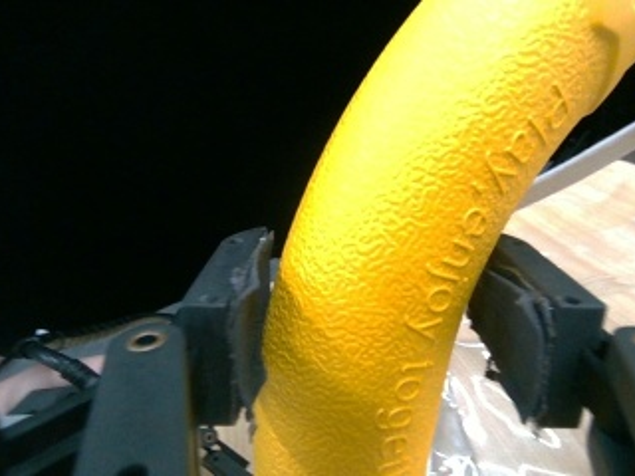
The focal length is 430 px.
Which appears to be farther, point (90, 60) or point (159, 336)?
point (90, 60)

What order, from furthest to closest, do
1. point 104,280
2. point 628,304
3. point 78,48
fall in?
1. point 104,280
2. point 78,48
3. point 628,304

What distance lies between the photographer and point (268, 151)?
1.070 meters

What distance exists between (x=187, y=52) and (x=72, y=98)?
0.826ft

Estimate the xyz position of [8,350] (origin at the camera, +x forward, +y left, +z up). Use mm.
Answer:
(1228, 858, -313)

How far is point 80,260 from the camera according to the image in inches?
43.91

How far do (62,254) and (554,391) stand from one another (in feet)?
4.015

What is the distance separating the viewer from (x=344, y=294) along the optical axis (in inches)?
3.08

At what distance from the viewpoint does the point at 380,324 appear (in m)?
0.078

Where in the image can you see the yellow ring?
(431, 246)

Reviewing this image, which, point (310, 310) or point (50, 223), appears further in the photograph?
point (50, 223)

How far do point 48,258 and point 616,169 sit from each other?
1.188 meters

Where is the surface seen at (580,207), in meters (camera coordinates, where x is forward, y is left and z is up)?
(0.440, -0.276, 0.032)

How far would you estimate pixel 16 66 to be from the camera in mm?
843

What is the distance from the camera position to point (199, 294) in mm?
77

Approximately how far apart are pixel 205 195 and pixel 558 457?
0.977 meters

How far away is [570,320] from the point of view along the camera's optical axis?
6.9cm

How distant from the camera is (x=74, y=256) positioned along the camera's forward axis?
1.104 meters
